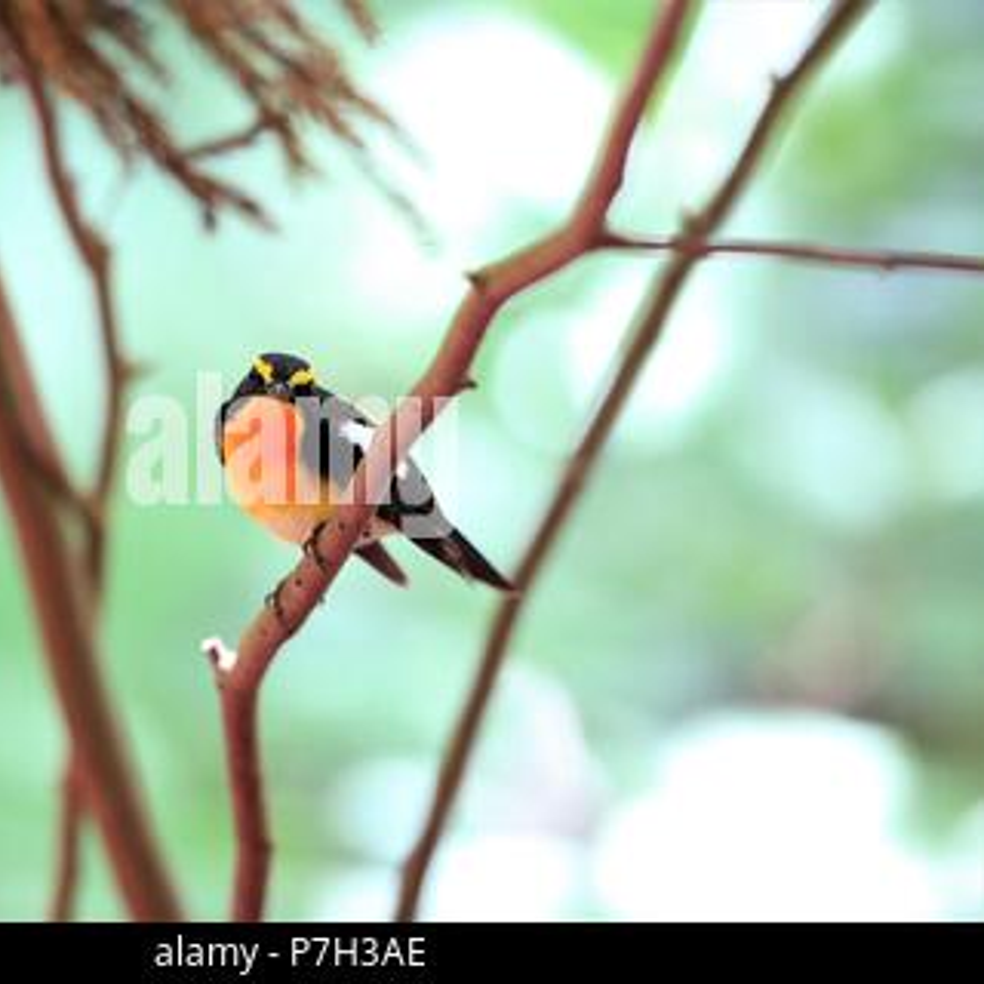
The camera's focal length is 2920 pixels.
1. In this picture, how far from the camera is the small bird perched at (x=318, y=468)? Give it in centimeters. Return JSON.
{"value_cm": 91.5}
